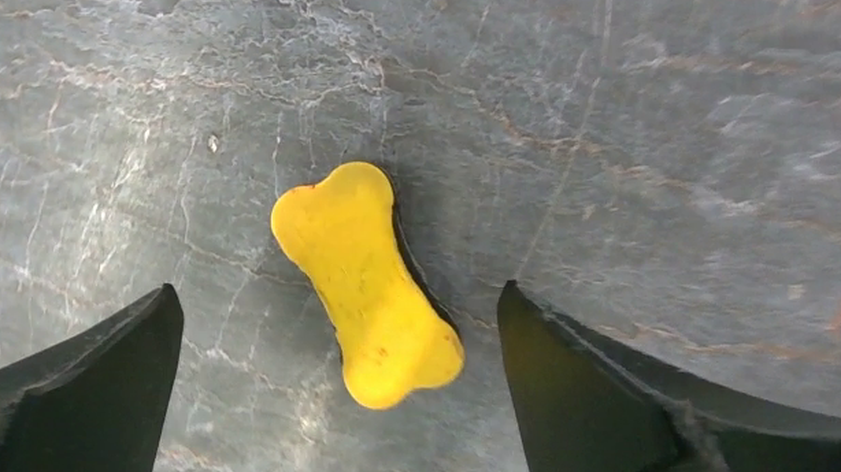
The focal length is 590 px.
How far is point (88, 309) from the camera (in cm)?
19.5
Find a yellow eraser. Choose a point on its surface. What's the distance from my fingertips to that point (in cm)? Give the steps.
Where the fingertips would meet: pixel (340, 300), depth ≈ 15.0 cm
Yellow eraser: pixel (334, 230), depth ≈ 16.9 cm
Forward = object depth − fingertip depth = 16.9 − 15.0 = 1.9 cm
Right of the fingertips ≈ -0.2 cm
Down from the fingertips ≈ -1.8 cm
Total distance = √(forward² + right² + down²) = √(1.9² + (-0.2)² + (-1.8)²) = 2.6 cm
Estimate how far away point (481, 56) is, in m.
0.178
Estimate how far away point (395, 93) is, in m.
0.181
